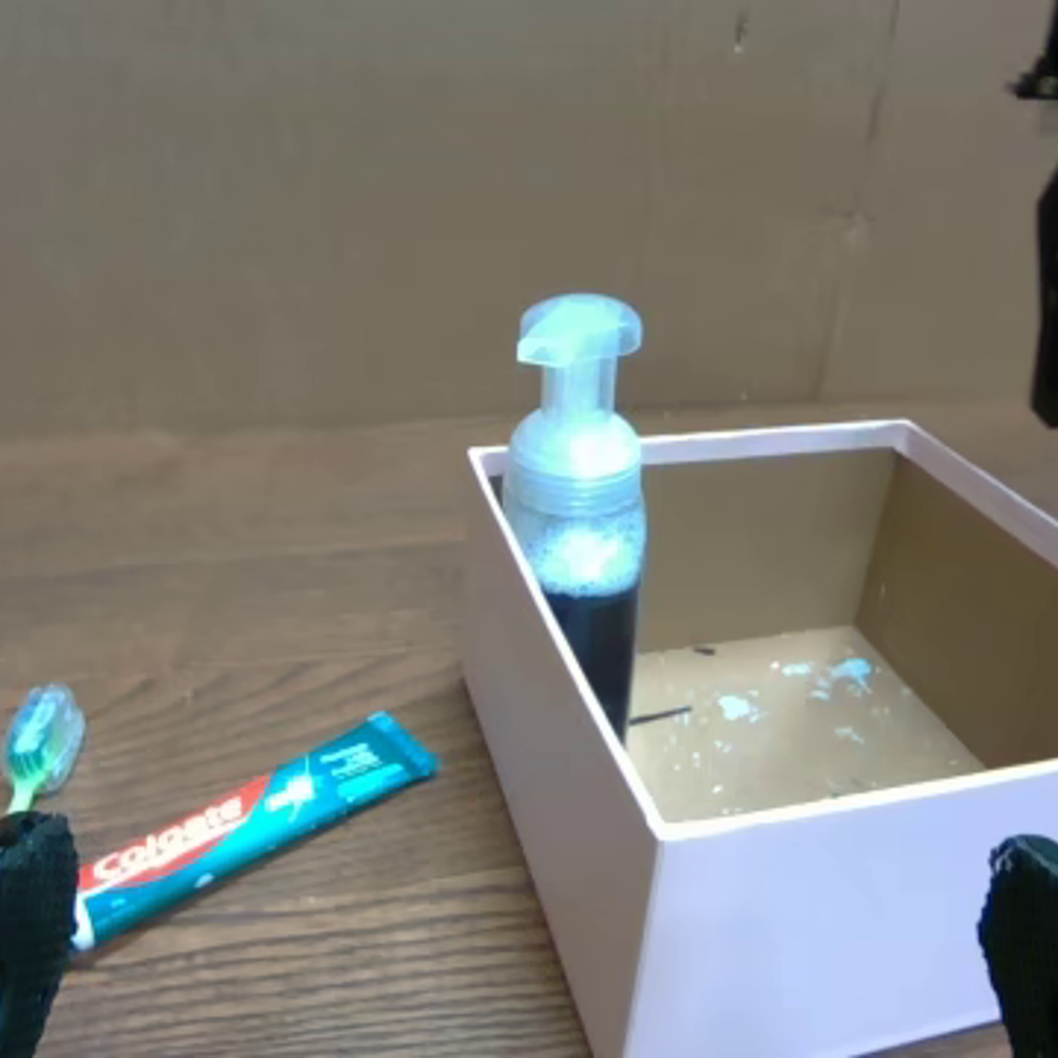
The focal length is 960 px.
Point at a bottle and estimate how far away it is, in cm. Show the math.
Location: (571, 480)
Edge pixels: (506, 515), (645, 515)
Size in pixels = 645 - 506 = 139 px
Physical size ≈ 4.4 cm
Distance from the camera = focal length · physical size / size in pixels = 960 · 4.4 / 139 = 30.4 cm
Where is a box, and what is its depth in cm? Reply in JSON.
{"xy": [762, 900], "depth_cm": 21.0}
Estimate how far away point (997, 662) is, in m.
0.344
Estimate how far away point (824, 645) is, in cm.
41.9
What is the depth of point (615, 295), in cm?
61.1
